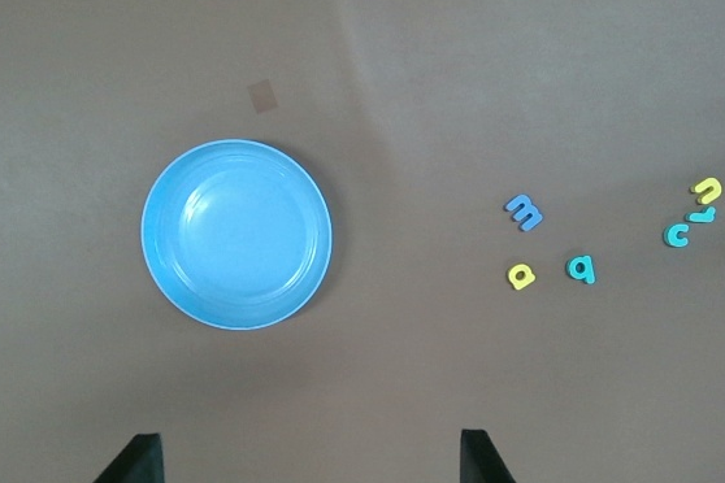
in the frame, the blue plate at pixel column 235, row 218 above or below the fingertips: above
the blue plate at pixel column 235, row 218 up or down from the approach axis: up
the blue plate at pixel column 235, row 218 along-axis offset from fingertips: 38 cm
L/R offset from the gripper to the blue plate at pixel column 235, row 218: 11 cm left
